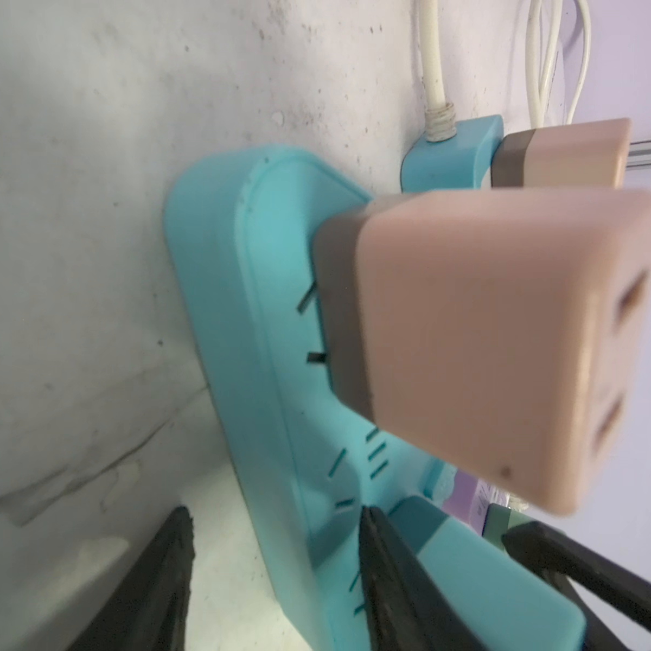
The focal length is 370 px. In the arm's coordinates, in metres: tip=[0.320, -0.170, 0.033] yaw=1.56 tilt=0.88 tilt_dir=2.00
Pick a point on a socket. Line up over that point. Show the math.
Socket: at (248, 338)
Spot straight below the gripper: (277, 531)
Error right in the image ≈ -0.017 m
Error up in the image ≈ 0.051 m
Image right, in the arm's axes = (cos(yaw), sin(yaw)) = (cos(1.56), sin(1.56)) = (0.011, 1.000)
Image up, in the arm's axes = (-sin(yaw), cos(yaw)) = (-1.000, 0.011)
Move = error right × image right + error up × image up = -0.017 × (0.011, 1.000) + 0.051 × (-1.000, 0.011) = (-0.051, -0.016) m
Target = tip + move = (0.320, -0.170) + (-0.051, -0.016) = (0.269, -0.186) m
Length of the move = √((-0.051)² + (-0.016)²) = 0.053 m
Lined up before the move (within 0.02 m)? 0.053 ≥ 0.02, so no
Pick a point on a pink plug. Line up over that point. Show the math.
Pink plug: at (473, 338)
Spot straight below the gripper: (277, 531)
Error right in the image ≈ -0.011 m (measured parallel to the ground, though from here the point appears right of the landing spot)
Error up in the image ≈ 0.055 m
Image right, in the arm's axes = (cos(yaw), sin(yaw)) = (cos(1.56), sin(1.56)) = (0.011, 1.000)
Image up, in the arm's axes = (-sin(yaw), cos(yaw)) = (-1.000, 0.011)
Move = error right × image right + error up × image up = -0.011 × (0.011, 1.000) + 0.055 × (-1.000, 0.011) = (-0.055, -0.010) m
Target = tip + move = (0.320, -0.170) + (-0.055, -0.010) = (0.265, -0.180) m
Length of the move = √((-0.055)² + (-0.010)²) = 0.056 m
Lined up before the move (within 0.02 m)? 0.056 ≥ 0.02, so no
